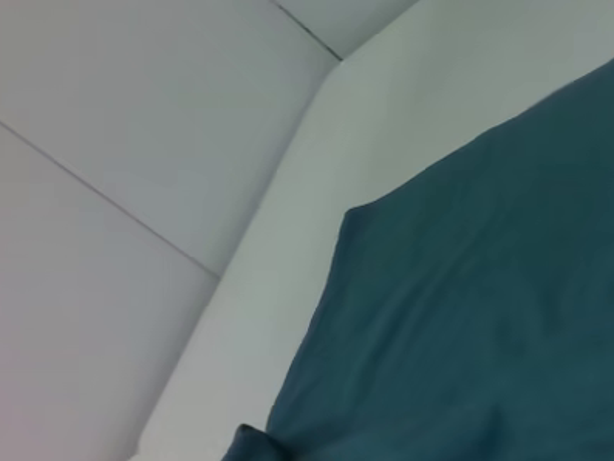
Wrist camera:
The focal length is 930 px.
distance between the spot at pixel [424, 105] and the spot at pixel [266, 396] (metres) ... 0.31
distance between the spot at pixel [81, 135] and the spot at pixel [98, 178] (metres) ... 0.05
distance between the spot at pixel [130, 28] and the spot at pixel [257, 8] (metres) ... 0.19
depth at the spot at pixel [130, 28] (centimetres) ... 111
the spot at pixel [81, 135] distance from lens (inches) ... 41
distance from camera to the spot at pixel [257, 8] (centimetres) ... 122
